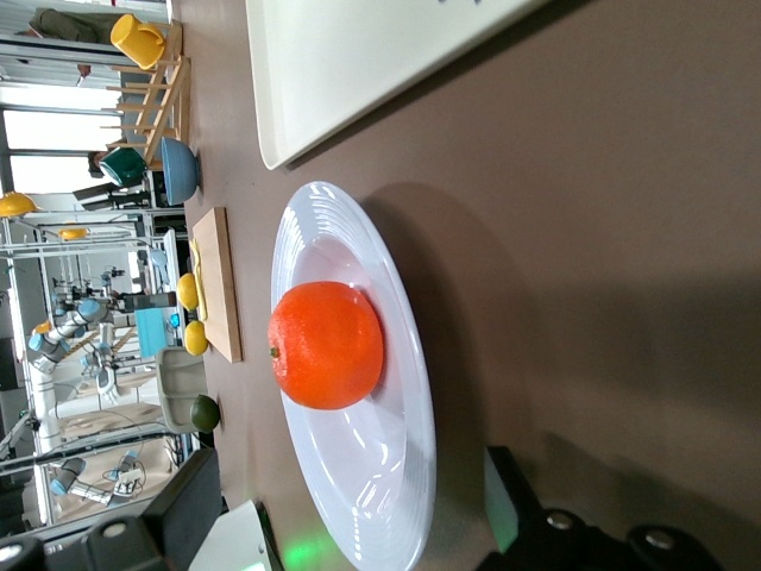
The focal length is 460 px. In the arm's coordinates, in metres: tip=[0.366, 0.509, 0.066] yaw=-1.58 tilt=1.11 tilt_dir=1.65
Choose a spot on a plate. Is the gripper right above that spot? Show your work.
Plate: at (365, 455)
Spot straight below the gripper: (430, 433)
Gap right in the image: about -0.095 m
Gap up in the image: about -0.066 m
Image right, in the arm's axes = (cos(yaw), sin(yaw)) = (cos(-1.58), sin(-1.58)) = (-0.009, -1.000)
Image up, in the arm's axes = (-sin(yaw), cos(yaw)) = (1.000, -0.009)
Move = gap right * image right + gap up * image up = -0.095 * (-0.009, -1.000) + (-0.066) * (1.000, -0.009) = (-0.065, 0.096) m
Goal = tip + move = (0.366, 0.509) + (-0.065, 0.096) = (0.301, 0.605) m
Distance to move = sqrt((-0.065)^2 + 0.096^2) = 0.116 m
Lined up (within 0.02 m)? 0.116 >= 0.02, so no
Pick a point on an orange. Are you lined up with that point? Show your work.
Orange: at (326, 338)
Spot straight below the gripper: (430, 433)
Gap right in the image: about -0.076 m
Gap up in the image: about 0.019 m
Image right, in the arm's axes = (cos(yaw), sin(yaw)) = (cos(-1.58), sin(-1.58)) = (-0.009, -1.000)
Image up, in the arm's axes = (-sin(yaw), cos(yaw)) = (1.000, -0.009)
Move = gap right * image right + gap up * image up = -0.076 * (-0.009, -1.000) + 0.019 * (1.000, -0.009) = (0.020, 0.076) m
Goal = tip + move = (0.366, 0.509) + (0.020, 0.076) = (0.386, 0.585) m
Distance to move = sqrt(0.020^2 + 0.076^2) = 0.079 m
Lined up (within 0.02 m)? 0.079 >= 0.02, so no
